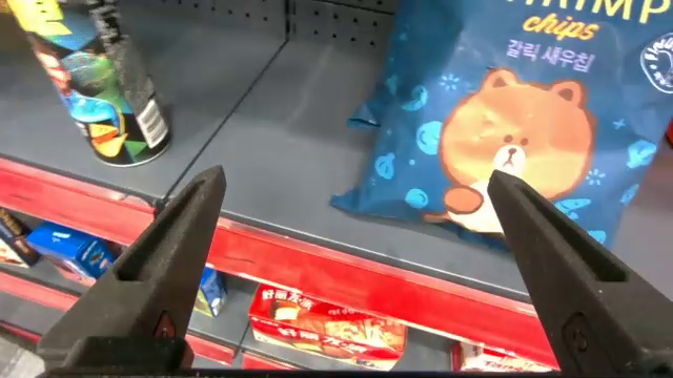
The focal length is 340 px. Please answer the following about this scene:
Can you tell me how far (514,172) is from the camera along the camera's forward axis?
0.20m

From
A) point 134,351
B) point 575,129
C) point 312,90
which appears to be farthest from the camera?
point 312,90

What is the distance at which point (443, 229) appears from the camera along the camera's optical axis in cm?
26.5

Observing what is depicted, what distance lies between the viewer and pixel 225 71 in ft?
1.31

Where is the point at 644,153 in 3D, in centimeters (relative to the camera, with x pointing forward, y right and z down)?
(20.3, 18.5, -2.2)

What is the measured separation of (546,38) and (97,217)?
0.35 m

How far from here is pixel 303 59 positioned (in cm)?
42.5

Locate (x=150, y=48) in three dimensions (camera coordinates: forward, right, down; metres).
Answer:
(0.428, -0.232, -0.178)

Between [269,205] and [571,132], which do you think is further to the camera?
[269,205]

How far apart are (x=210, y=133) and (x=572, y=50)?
0.946 ft

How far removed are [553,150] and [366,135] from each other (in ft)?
0.56

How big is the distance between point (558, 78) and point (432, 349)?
562 millimetres

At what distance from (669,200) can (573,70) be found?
0.719 feet

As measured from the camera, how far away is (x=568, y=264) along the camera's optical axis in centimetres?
7.8

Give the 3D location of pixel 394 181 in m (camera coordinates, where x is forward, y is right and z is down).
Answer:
(0.225, 0.039, -0.006)

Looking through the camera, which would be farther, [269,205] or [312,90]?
[312,90]

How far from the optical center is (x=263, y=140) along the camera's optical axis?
32.5cm

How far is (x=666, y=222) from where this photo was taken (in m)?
0.29

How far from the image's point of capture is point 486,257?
0.25 m

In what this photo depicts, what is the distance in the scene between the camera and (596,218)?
0.700 ft

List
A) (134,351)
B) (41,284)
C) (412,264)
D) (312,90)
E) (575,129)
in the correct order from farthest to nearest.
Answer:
(41,284)
(312,90)
(412,264)
(575,129)
(134,351)

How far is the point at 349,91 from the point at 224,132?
14.6 cm

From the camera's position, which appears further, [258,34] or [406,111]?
[258,34]
